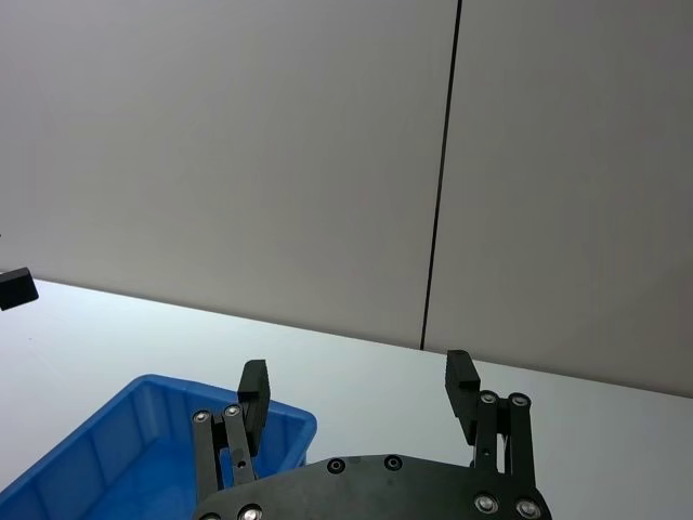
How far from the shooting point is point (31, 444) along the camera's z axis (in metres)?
0.41

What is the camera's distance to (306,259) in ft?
1.89

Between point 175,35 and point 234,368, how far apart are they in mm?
414

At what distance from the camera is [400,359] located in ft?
1.79

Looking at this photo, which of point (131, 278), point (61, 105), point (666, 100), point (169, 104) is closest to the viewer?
point (666, 100)

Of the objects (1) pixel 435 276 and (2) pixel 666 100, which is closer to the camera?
(2) pixel 666 100

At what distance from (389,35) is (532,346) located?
0.40 meters

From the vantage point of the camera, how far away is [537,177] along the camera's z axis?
1.495 feet

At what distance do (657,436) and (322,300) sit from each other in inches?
16.05

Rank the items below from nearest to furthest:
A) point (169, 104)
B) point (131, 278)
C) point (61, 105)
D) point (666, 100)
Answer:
1. point (666, 100)
2. point (169, 104)
3. point (61, 105)
4. point (131, 278)

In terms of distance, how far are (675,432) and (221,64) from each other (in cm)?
64.9

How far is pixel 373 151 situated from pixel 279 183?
0.13 meters

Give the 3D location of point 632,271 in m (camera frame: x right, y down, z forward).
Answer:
(0.315, 0.012, 0.461)

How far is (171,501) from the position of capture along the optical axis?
1.161ft

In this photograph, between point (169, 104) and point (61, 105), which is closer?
point (169, 104)

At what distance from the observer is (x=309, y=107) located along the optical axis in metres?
0.50

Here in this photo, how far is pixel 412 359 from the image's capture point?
54.6cm

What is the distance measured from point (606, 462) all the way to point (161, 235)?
24.17 inches

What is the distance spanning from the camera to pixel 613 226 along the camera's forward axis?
1.478 feet

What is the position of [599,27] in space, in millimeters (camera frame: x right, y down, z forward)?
(236, -216, 391)

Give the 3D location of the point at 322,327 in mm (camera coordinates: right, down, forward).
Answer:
(-32, 96, 611)

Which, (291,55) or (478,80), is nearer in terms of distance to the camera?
(478,80)

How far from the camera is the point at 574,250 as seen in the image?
18.56 inches
